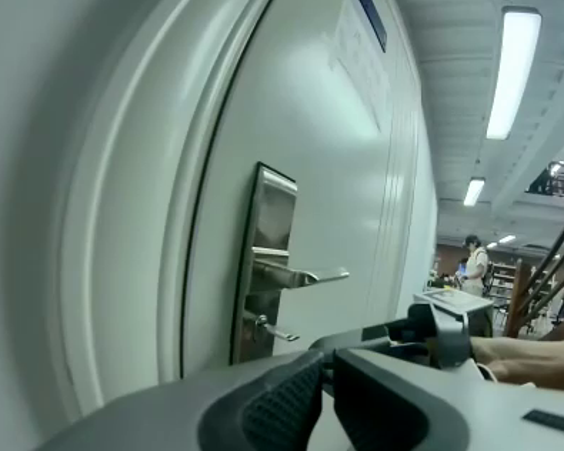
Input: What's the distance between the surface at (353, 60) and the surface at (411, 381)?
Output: Roughly 573 millimetres in a straight line.
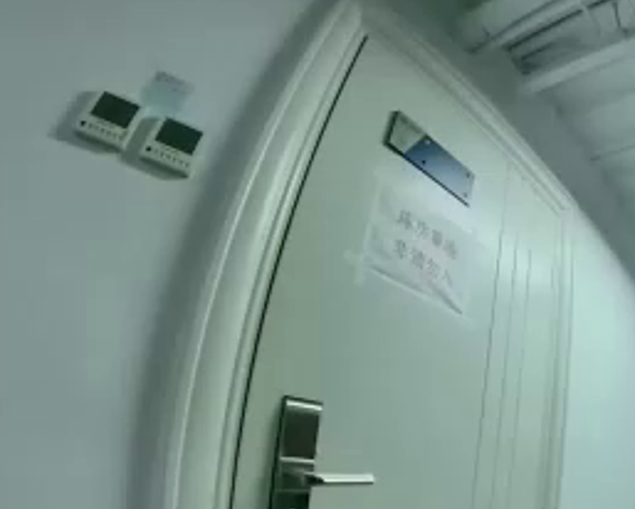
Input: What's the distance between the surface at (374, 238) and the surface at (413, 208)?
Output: Roughly 146 millimetres in a straight line.
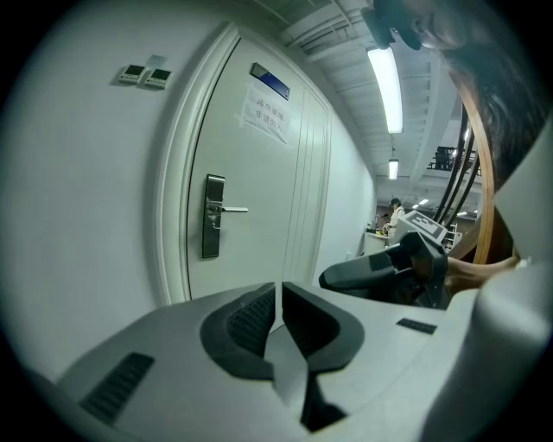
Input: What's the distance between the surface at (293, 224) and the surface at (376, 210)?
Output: Roughly 4279 millimetres in a straight line.
